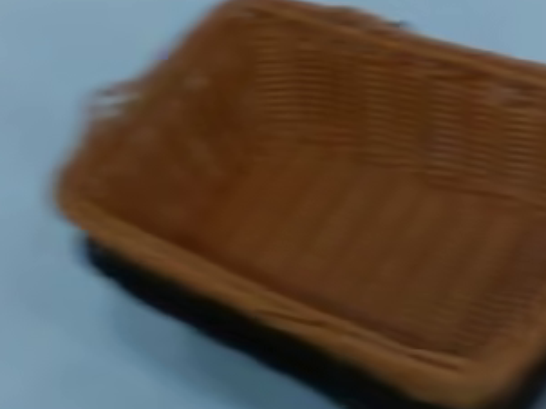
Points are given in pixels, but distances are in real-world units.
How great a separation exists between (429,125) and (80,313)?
242 mm

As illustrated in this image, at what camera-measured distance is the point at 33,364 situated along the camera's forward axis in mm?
664

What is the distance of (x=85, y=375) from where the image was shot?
0.652 m

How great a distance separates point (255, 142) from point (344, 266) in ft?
0.371

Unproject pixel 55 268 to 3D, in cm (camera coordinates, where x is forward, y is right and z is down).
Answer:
(70.7, -14.0, 4.1)

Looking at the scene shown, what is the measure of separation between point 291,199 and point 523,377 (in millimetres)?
234

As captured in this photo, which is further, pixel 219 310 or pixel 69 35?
pixel 69 35

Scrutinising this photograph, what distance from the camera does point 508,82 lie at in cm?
59.6

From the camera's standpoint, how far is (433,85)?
0.625m

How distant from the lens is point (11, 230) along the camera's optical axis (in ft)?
2.408

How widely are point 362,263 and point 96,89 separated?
0.862 ft

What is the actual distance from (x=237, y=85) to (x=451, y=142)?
13.9 centimetres

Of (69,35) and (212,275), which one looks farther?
(69,35)

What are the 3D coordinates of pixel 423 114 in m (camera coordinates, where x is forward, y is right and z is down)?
(0.642, 0.087, -0.052)

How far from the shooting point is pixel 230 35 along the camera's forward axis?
671 millimetres

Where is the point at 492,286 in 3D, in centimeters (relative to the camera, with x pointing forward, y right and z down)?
(61.4, 12.3, 4.6)

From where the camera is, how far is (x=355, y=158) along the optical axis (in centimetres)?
68.9

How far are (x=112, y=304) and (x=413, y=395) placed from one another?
25.5 cm

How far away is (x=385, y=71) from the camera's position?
0.639 meters

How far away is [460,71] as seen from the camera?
61.1 cm
